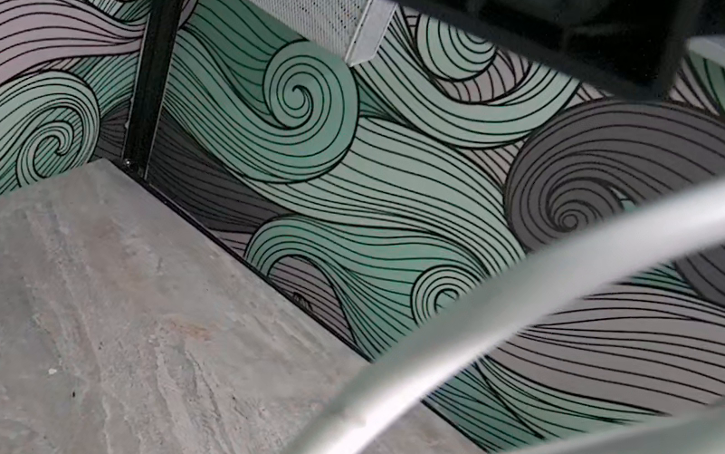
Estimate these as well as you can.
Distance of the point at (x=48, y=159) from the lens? The point at (x=48, y=159) has a depth from the camera of 77.9 centimetres.
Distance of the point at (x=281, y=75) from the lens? The point at (x=281, y=75) has a depth from the camera of 80.5 centimetres.
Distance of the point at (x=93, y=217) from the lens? The point at (x=93, y=217) has a depth from the camera of 75.1 centimetres.
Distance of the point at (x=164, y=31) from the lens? The point at (x=164, y=31) has a depth from the camera of 84.2 centimetres.
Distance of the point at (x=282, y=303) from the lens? The point at (x=282, y=303) has a depth from the camera of 78.1 centimetres.
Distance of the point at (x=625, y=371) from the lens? The point at (x=625, y=371) has a depth from the camera of 74.0 centimetres.
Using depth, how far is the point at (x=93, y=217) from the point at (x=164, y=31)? The point at (x=93, y=217) and the point at (x=164, y=31) are 26.0 centimetres apart.
